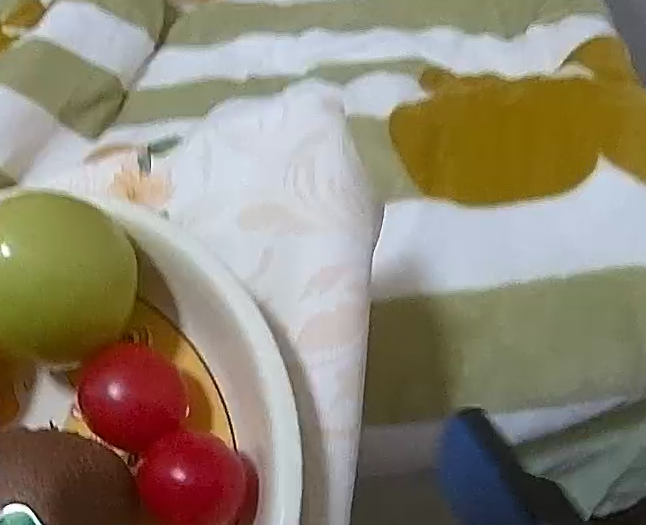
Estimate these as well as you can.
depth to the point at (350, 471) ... 16 cm
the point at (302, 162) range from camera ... 22 cm
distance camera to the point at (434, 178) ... 37 cm
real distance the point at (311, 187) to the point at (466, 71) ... 36 cm
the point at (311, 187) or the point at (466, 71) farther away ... The point at (466, 71)
